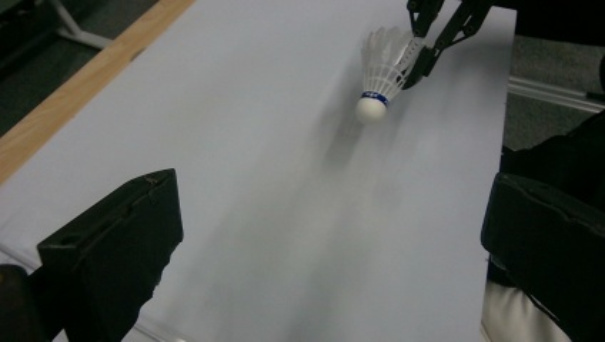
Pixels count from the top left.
Question: If I drew a straight line from the white feathered shuttlecock at (385, 71) to the point at (151, 247), how long would it be (m)? Use a full sentence.
Answer: Measured point to point, the white feathered shuttlecock at (385, 71) and the point at (151, 247) are 0.249 m apart.

Question: I'd like to know the distance between the point at (333, 56) and the point at (233, 210). Report lengths in m. Use a full sentence.
Answer: The segment joining the point at (333, 56) and the point at (233, 210) has a length of 0.256 m.

Question: What is the depth value of the point at (344, 40) (m)? Use a full sentence.
Answer: The point at (344, 40) is at a depth of 0.445 m.

